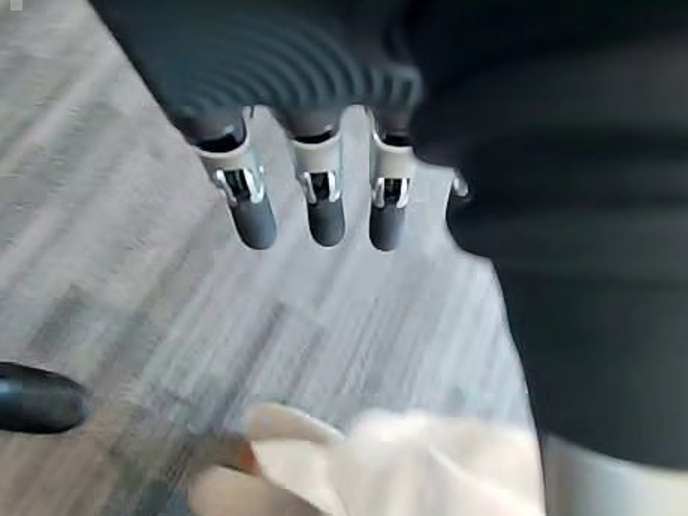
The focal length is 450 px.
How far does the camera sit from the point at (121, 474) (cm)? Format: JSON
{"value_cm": 54.0}
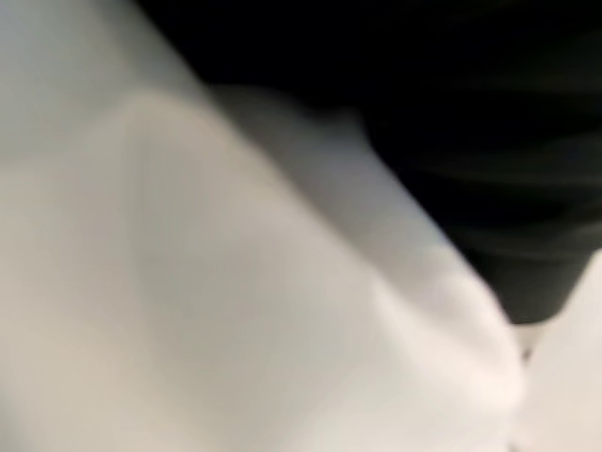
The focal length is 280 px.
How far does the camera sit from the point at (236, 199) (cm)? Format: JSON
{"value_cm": 8.9}
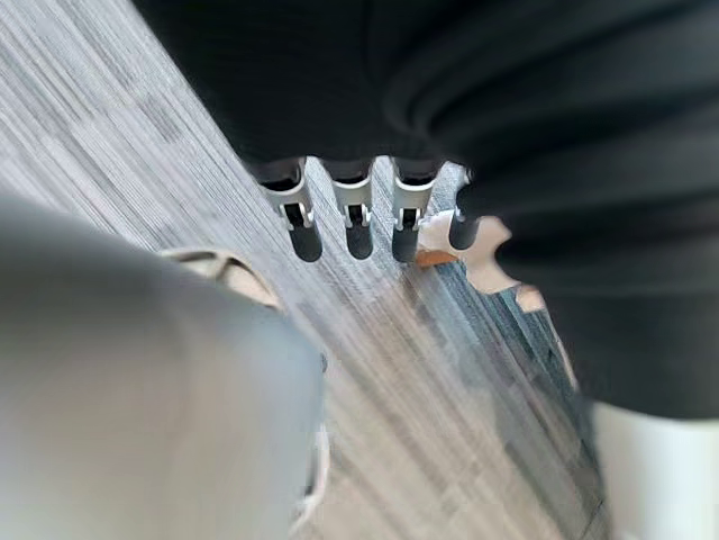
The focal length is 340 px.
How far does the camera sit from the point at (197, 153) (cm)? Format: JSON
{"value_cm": 52.6}
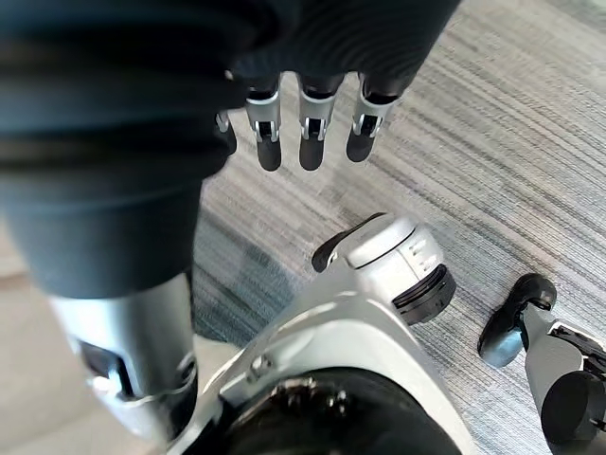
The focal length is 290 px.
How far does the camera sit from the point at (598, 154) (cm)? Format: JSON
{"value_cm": 48.9}
